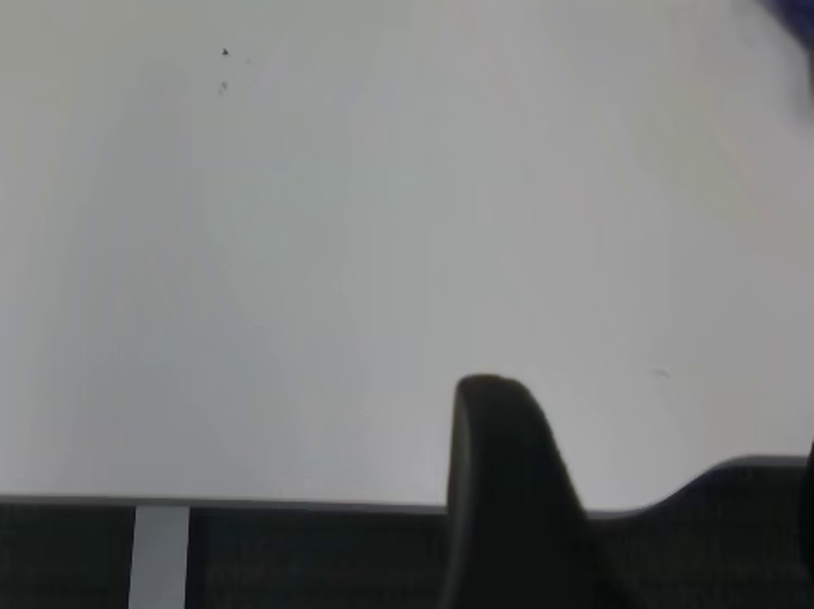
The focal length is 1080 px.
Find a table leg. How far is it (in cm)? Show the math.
Location: (157, 578)
Opposite edges: (133, 560), (185, 563)
Size in the image = √((185 − 133)² + (563 − 560)²) = 52 px
Physical size ≈ 5.8 cm
Depth = focal length × physical size / size in the image = 1080 × 5.8 / 52 = 120.5 cm
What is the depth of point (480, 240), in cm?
52.1
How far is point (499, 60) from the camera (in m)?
0.57
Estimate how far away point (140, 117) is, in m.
0.55
